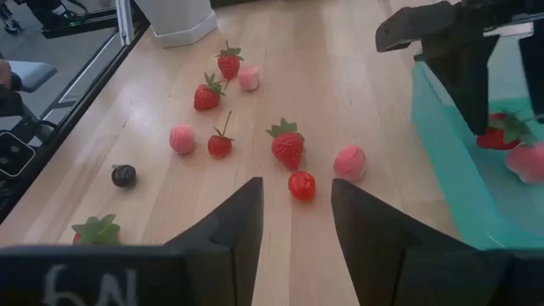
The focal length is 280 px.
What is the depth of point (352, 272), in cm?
8.7
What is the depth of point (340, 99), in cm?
33.2
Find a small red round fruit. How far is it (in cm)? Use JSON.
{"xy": [301, 179], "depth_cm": 24.4}
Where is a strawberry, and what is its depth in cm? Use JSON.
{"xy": [287, 144], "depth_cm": 26.8}
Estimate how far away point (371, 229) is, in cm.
7.3
